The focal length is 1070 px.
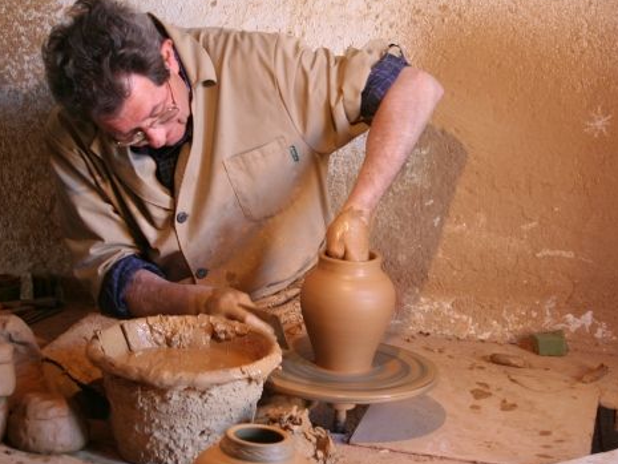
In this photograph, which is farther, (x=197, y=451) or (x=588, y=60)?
(x=588, y=60)

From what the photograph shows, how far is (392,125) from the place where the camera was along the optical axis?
3.03m

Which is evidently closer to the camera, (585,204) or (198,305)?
(198,305)

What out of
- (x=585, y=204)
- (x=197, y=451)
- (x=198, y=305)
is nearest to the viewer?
(x=197, y=451)

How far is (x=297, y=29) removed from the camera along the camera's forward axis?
3.54 metres

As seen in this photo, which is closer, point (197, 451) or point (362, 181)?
point (197, 451)

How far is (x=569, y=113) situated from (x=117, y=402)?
1752mm

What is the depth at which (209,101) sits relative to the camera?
318 centimetres

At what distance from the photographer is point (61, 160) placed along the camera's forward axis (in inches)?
128

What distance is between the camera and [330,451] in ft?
7.96

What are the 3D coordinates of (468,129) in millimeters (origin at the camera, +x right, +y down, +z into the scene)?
(518, -332, 3494)

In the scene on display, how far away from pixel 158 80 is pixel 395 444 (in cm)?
115

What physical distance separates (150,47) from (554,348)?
160 centimetres

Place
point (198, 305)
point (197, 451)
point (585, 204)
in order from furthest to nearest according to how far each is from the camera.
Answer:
point (585, 204), point (198, 305), point (197, 451)

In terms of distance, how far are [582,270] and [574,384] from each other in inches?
18.2

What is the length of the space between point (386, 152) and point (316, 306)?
0.56m

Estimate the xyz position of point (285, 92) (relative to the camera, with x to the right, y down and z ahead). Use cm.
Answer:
(-7, -41, 319)

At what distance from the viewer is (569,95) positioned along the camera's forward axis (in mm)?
3385

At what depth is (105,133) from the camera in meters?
3.08

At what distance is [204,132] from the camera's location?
10.4 ft

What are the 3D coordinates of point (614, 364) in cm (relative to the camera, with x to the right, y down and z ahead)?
(98, 43, 341)

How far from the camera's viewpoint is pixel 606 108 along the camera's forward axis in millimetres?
3363

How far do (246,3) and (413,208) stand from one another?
2.85 feet
